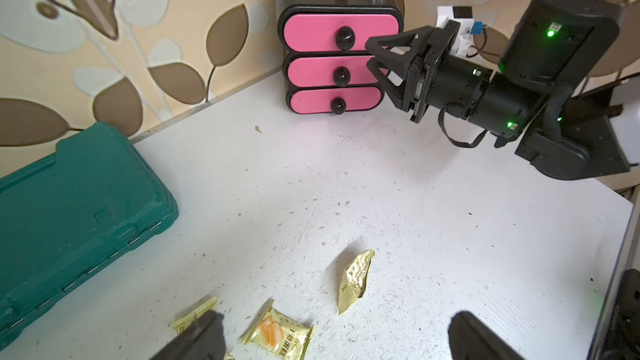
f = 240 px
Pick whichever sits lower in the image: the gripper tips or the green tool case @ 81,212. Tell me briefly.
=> In the image, the gripper tips appear lower than the green tool case @ 81,212.
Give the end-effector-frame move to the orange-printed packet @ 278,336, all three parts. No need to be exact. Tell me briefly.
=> Approximately 7 cm left, 19 cm down and 11 cm forward.
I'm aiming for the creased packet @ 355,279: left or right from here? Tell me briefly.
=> Right, I think.
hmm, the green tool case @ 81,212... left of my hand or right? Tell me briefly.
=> Easy: left.
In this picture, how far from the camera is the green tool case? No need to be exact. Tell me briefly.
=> It's about 29 cm away.
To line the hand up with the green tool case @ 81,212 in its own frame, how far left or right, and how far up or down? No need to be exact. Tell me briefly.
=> You'd move 32 cm left and 7 cm down.
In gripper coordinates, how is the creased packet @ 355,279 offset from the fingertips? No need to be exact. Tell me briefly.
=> Move 2 cm right, 15 cm down and 16 cm forward.
